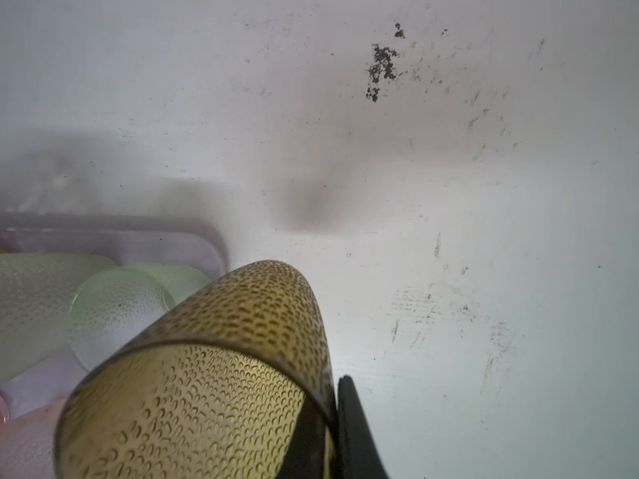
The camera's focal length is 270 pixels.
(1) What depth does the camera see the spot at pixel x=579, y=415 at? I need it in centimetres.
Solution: Approximately 25.3 centimetres.
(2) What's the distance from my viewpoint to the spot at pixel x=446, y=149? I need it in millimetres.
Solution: It's roughly 241 millimetres from the lens.
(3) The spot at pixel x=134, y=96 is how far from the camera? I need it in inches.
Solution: About 9.7 inches.
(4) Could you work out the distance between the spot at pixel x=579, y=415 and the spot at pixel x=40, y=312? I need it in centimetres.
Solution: About 44.8 centimetres.
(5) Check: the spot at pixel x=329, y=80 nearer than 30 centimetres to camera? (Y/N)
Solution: Y
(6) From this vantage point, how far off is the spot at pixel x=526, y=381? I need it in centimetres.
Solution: Estimated at 25.2 centimetres.
